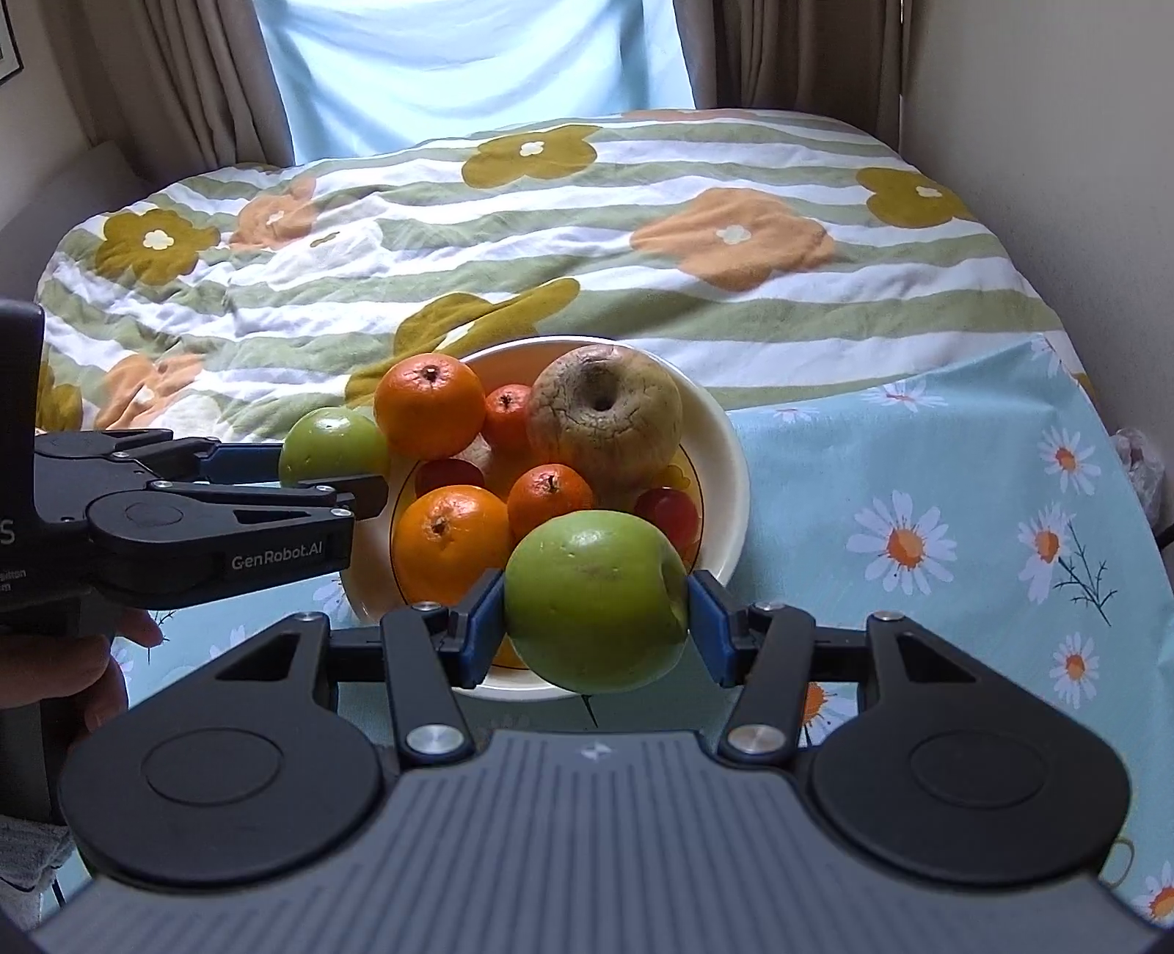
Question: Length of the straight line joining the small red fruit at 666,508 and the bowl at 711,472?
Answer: 3.3 cm

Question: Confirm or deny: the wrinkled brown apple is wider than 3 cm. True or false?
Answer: True

